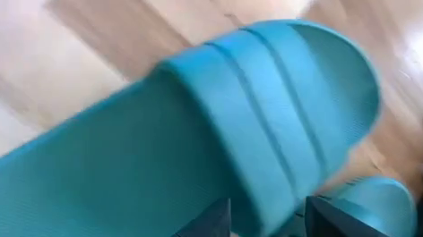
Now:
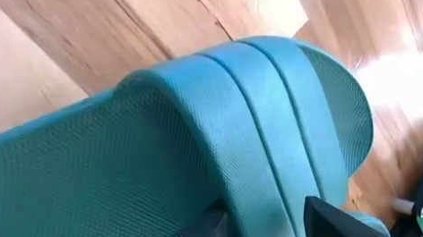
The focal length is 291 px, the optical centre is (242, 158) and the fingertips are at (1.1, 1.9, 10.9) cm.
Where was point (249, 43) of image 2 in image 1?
[250, 30]
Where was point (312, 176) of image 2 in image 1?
[310, 146]
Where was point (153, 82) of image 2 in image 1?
[171, 71]
